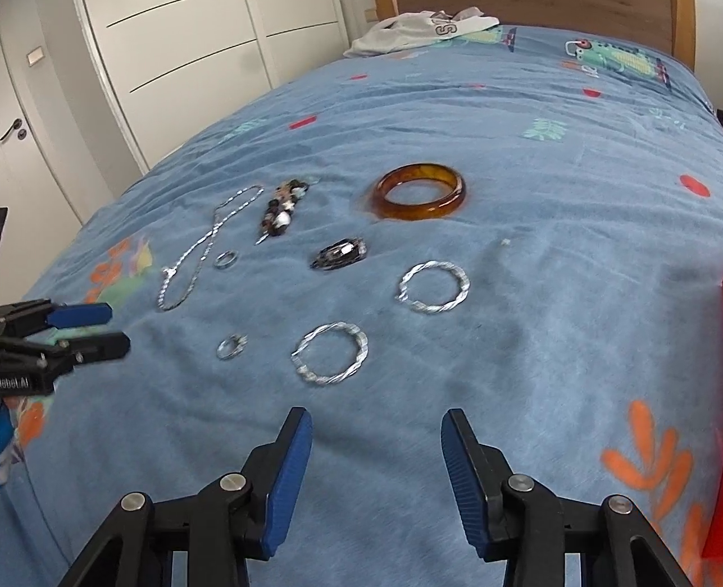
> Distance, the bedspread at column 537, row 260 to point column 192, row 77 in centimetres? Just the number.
140.7
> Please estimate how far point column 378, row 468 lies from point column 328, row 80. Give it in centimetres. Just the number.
93.4
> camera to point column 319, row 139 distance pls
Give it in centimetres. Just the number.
40.8
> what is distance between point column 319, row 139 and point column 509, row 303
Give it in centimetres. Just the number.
33.5
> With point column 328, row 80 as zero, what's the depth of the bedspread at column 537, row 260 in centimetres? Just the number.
-60.4
